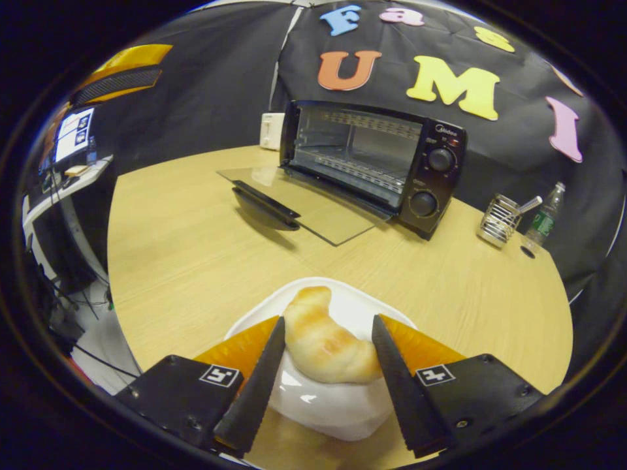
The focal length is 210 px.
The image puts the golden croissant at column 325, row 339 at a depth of 11.0 cm.
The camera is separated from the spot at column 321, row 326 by 11.9 cm.
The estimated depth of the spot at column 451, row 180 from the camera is 21.7 cm.
